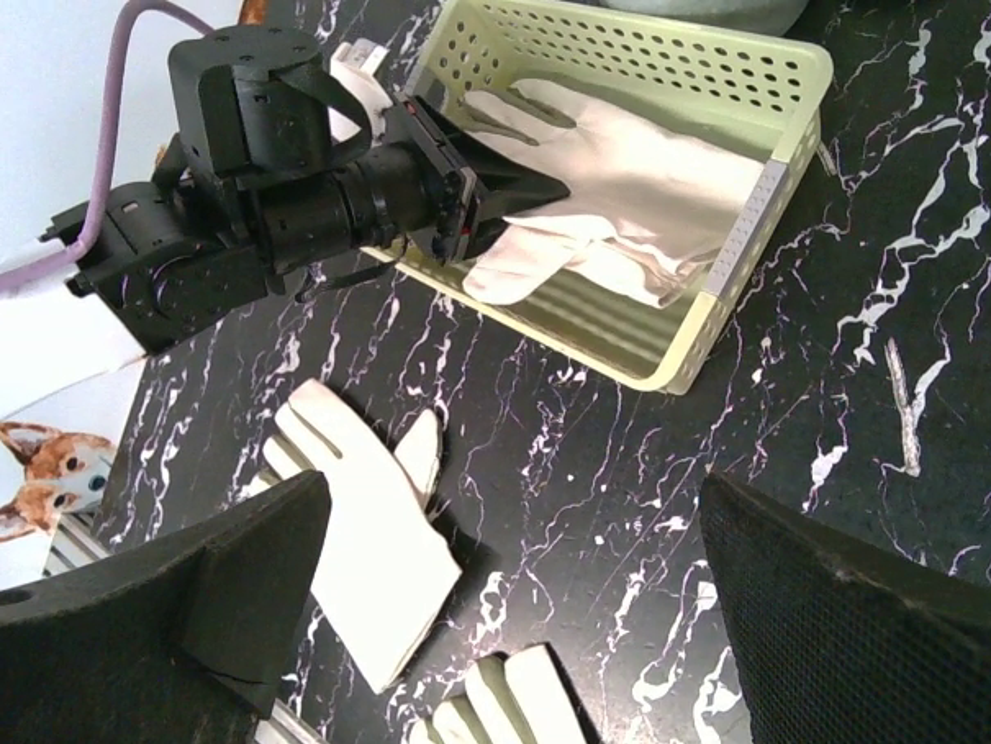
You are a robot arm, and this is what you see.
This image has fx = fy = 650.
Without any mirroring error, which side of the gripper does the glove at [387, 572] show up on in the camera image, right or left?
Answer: Left
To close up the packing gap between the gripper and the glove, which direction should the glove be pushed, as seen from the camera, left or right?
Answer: Right
